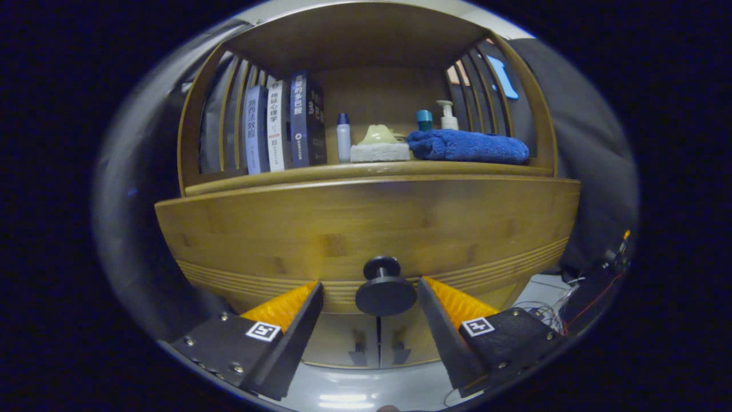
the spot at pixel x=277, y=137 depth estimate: 33 centimetres
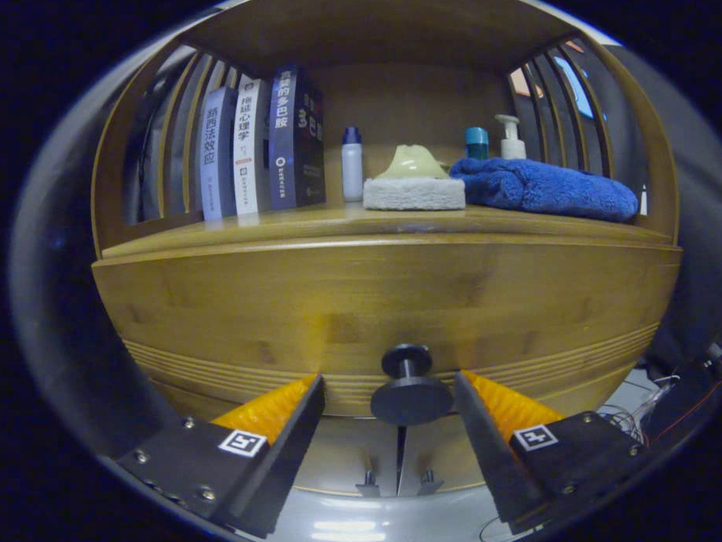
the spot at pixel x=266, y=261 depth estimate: 12 centimetres
